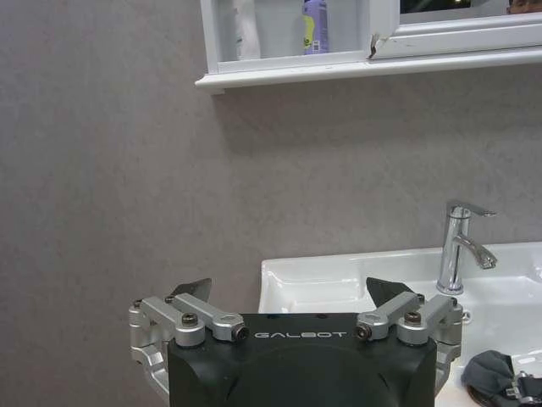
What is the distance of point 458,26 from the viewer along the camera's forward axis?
0.480 meters

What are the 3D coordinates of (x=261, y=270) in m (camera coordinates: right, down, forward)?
(-0.009, 0.160, 0.703)

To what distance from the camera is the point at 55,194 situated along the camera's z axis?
26.32 inches

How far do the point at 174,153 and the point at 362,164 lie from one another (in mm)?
397

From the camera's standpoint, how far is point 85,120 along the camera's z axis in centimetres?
62.7

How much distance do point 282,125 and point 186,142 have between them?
0.660 ft

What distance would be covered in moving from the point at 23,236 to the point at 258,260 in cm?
54.7

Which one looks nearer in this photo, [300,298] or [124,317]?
[300,298]

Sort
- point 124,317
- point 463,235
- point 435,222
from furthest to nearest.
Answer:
point 124,317, point 435,222, point 463,235

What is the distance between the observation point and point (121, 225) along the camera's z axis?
683mm

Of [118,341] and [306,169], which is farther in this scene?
[118,341]

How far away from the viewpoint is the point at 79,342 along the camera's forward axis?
0.762 meters

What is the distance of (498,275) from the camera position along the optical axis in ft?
2.148

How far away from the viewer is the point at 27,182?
0.663 metres

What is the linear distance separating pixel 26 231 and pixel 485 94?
40.45 inches

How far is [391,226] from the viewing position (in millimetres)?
671

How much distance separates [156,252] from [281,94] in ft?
1.455

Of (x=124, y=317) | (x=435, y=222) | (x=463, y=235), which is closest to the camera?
(x=463, y=235)

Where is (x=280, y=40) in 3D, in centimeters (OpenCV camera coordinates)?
(2.9, -30.6, 58.0)

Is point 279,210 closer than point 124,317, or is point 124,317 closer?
point 279,210

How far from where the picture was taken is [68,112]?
62.4cm

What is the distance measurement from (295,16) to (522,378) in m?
0.753

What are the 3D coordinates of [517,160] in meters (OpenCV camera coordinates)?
(0.525, -0.083, 0.629)
